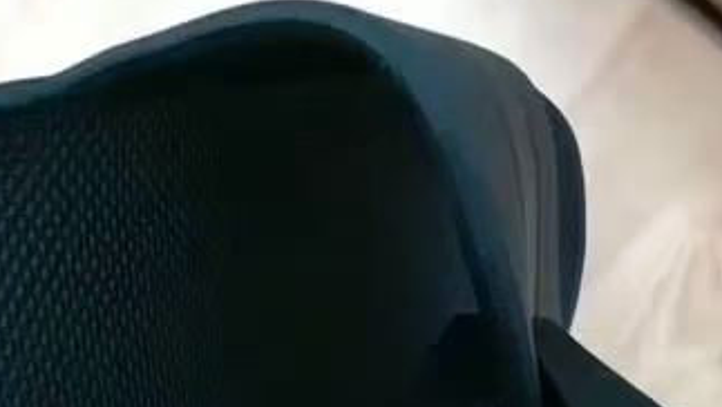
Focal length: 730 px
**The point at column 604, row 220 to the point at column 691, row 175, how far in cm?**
3.5 centimetres

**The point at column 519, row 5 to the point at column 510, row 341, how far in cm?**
20.5 centimetres

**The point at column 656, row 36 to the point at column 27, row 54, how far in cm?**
23.4 centimetres

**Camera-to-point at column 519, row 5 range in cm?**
26.0 centimetres

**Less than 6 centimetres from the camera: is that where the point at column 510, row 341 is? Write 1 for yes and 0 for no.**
0

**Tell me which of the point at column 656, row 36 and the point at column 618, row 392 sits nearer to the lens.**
the point at column 618, row 392

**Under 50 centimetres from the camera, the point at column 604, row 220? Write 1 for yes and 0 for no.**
1

